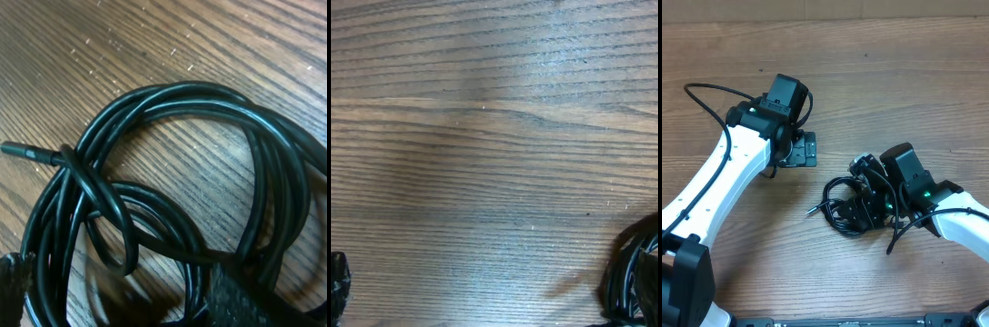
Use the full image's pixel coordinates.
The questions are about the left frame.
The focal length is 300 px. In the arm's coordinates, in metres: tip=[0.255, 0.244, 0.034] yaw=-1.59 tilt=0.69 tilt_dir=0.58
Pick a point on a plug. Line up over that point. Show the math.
Plug: at (20, 152)
Spot straight below the gripper: (143, 259)
Error right in the image ≈ -0.092 m
Error up in the image ≈ 0.051 m
Image right, in the arm's axes = (cos(yaw), sin(yaw)) = (cos(-1.59), sin(-1.59)) = (-0.019, -1.000)
Image up, in the arm's axes = (-sin(yaw), cos(yaw)) = (1.000, -0.019)
Move = error right × image right + error up × image up = -0.092 × (-0.019, -1.000) + 0.051 × (1.000, -0.019) = (0.053, 0.091) m
New position = tip + move = (0.255, 0.244) + (0.053, 0.091) = (0.308, 0.335) m
Distance to move = √(0.053² + 0.091²) = 0.105 m
Lined up to begin with (within 0.02 m)? 0.105 ≥ 0.02, so no
